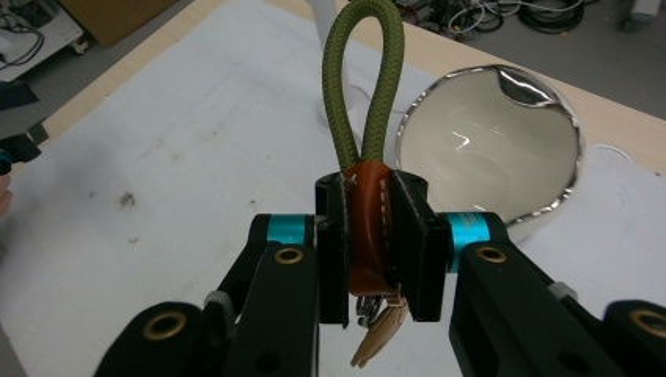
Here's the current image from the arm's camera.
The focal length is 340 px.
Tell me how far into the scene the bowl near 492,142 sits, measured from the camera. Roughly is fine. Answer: 0.30 m
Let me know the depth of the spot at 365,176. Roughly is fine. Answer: 0.10 m
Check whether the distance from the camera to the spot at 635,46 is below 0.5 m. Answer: no
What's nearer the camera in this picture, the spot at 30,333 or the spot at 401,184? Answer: the spot at 401,184
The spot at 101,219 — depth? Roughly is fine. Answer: 0.39 m
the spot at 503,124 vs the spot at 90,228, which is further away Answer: the spot at 90,228
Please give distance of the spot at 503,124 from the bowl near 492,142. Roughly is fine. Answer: 0.02 m
